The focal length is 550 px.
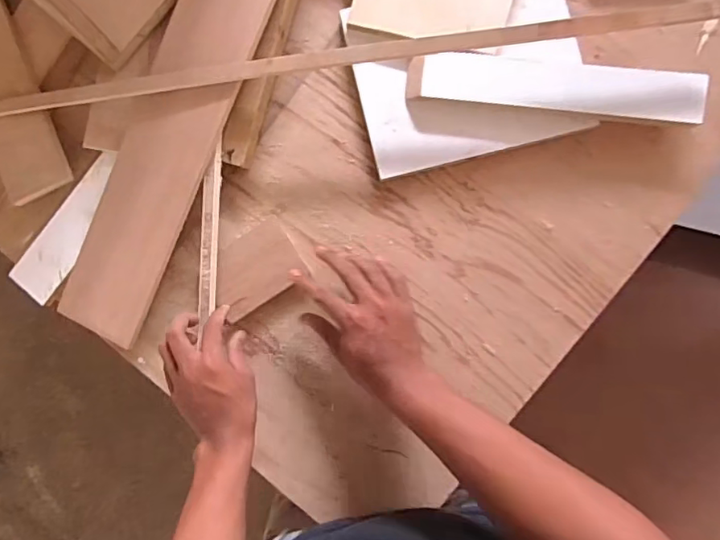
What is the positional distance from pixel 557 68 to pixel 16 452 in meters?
1.532

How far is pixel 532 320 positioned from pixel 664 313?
72.3 cm

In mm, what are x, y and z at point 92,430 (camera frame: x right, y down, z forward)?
(-719, 432, 1374)

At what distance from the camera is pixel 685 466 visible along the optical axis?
3.865 ft

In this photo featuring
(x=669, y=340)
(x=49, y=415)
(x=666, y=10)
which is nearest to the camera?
(x=666, y=10)

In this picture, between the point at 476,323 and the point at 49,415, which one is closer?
the point at 476,323

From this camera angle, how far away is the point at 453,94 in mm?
641

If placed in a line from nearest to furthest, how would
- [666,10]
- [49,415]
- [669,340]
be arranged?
[666,10] < [669,340] < [49,415]

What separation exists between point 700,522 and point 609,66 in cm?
90.6

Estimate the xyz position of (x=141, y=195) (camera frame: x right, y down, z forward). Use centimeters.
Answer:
(-26.1, -9.0, 62.0)

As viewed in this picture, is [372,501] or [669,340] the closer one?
[372,501]

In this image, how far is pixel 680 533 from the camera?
116.0 cm

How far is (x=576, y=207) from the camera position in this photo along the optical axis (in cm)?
67.1

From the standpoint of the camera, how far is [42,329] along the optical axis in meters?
1.403

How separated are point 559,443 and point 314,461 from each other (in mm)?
833

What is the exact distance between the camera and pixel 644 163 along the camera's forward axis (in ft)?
2.173

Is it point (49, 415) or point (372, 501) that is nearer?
point (372, 501)

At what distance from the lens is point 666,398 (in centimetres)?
121.1

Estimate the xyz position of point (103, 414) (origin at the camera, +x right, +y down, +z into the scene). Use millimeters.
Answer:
(-686, 386, 1374)

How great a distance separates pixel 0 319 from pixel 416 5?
4.584ft

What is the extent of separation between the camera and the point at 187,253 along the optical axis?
0.649 metres

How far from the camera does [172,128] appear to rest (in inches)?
23.92

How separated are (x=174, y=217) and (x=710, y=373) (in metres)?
1.041
